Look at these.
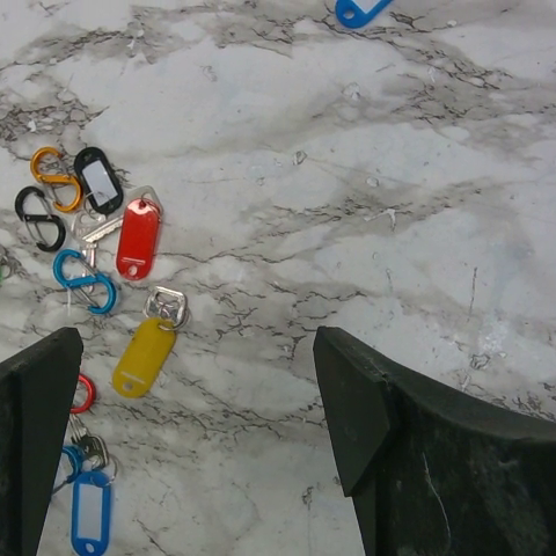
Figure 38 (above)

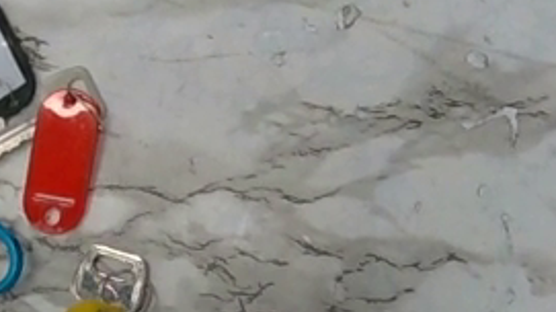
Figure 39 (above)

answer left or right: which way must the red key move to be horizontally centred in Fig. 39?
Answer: right
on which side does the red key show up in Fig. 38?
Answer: left
